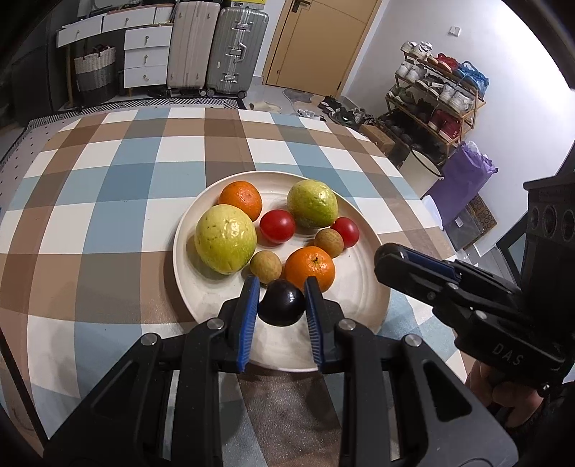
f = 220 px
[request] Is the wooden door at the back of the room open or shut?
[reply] Shut
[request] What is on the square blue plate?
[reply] The plate is round and white, not square and blue, and it holds several pieces of fruit.
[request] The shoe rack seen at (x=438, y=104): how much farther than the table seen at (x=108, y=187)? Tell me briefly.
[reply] 81.5 cm.
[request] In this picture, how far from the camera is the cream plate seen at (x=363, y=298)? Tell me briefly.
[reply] About 19.1 cm from the camera.
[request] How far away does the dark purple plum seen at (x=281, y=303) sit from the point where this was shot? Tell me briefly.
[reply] Somewhere near 10.9 cm.
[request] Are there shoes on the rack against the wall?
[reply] Yes, there are.
